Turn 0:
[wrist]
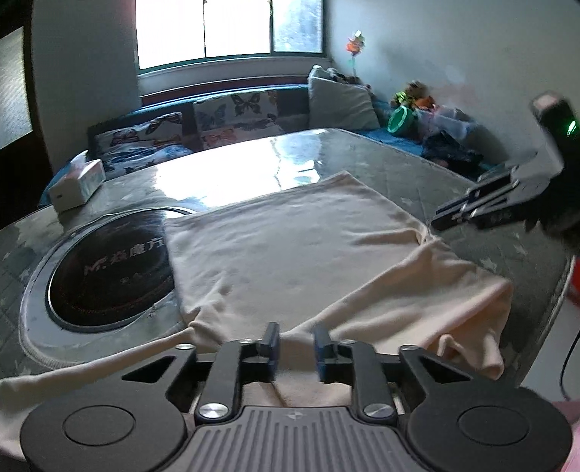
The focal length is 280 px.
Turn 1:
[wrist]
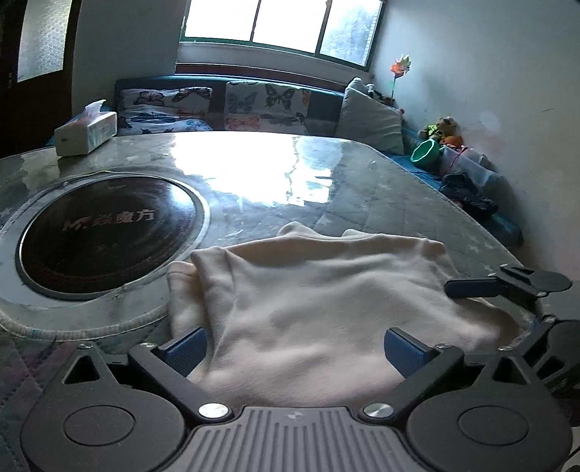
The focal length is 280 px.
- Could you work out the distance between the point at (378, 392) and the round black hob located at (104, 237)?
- 0.29 meters
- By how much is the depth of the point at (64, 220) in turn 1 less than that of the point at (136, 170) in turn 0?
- 1.17 meters
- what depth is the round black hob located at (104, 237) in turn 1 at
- 0.26 meters
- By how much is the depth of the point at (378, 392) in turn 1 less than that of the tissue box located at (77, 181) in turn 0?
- 0.28 meters
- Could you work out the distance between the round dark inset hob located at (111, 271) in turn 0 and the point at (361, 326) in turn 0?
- 0.28 meters
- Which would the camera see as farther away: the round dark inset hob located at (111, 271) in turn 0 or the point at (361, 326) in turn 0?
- the round dark inset hob located at (111, 271) in turn 0
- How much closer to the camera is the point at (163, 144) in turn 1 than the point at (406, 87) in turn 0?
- 1.55 meters
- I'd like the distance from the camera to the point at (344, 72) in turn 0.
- 2.71 meters
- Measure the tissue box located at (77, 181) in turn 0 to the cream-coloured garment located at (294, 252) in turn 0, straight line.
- 0.45 meters
